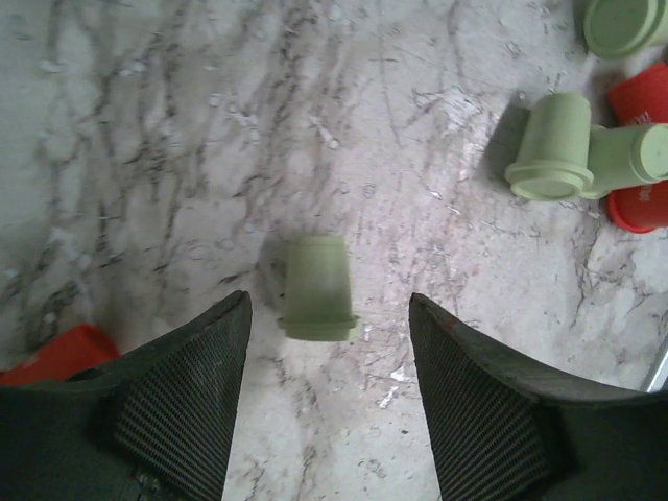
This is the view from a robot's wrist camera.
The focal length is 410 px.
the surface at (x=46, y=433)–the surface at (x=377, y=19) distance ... 0.192 metres
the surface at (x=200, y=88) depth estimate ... 0.173 metres
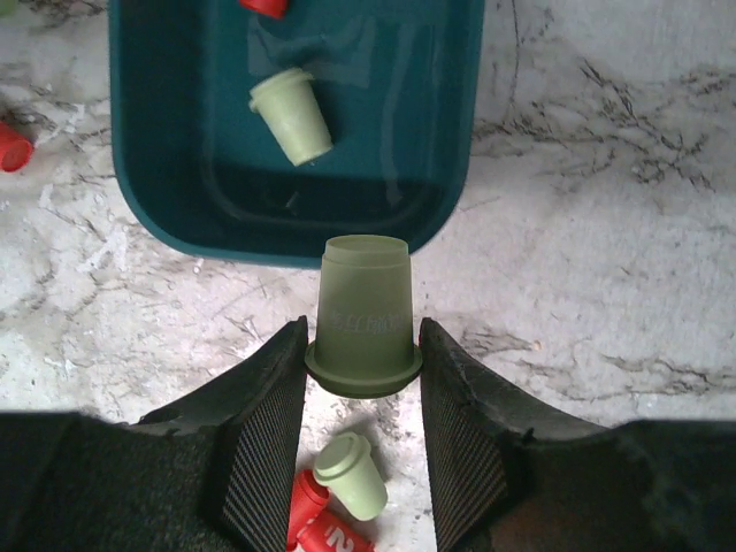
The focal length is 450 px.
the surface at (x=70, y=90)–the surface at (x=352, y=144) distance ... 0.185 metres
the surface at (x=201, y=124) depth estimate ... 0.259 metres
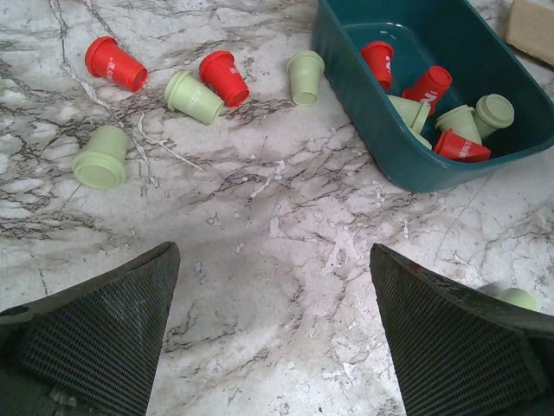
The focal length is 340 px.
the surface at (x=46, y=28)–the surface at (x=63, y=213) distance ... 0.200 metres
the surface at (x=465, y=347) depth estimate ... 0.071 metres
